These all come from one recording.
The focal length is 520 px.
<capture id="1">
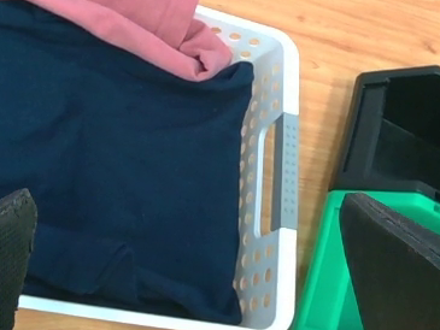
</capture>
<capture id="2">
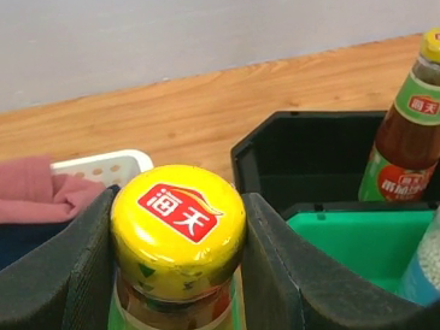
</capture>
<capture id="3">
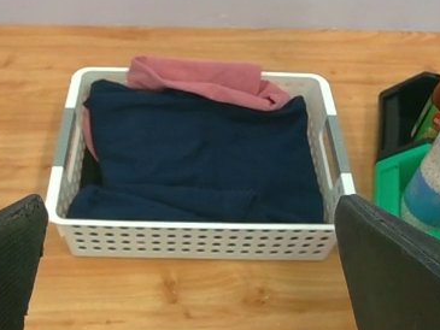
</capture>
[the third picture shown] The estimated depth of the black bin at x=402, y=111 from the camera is 660 millimetres.
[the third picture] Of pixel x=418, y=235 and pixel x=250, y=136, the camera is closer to pixel x=418, y=235.
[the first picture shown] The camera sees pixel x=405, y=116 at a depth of 473 millimetres.
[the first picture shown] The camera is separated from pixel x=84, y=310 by 259 millimetres.
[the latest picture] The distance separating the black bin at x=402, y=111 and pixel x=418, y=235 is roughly 587 millimetres.
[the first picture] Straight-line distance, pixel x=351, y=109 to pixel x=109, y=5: 221 millimetres.
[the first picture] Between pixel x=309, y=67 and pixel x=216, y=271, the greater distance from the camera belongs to pixel x=309, y=67.
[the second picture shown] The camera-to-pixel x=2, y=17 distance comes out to 511 millimetres.
